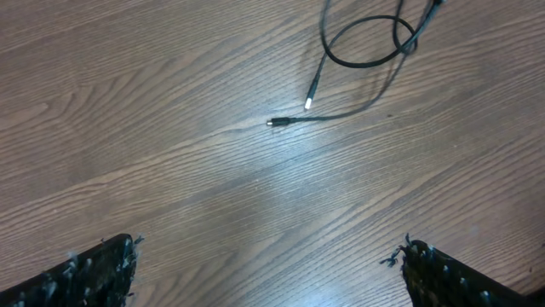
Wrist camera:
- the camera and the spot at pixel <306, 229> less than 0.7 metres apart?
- yes
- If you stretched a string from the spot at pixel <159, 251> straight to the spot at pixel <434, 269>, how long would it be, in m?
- 0.36 metres
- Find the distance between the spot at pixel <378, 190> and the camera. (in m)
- 0.38 metres
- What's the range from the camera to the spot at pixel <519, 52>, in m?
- 0.41 metres
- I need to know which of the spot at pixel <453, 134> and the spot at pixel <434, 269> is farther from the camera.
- the spot at pixel <453, 134>
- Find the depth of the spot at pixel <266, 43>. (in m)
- 0.40 metres
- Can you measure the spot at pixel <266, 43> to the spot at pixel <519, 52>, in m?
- 0.38 metres
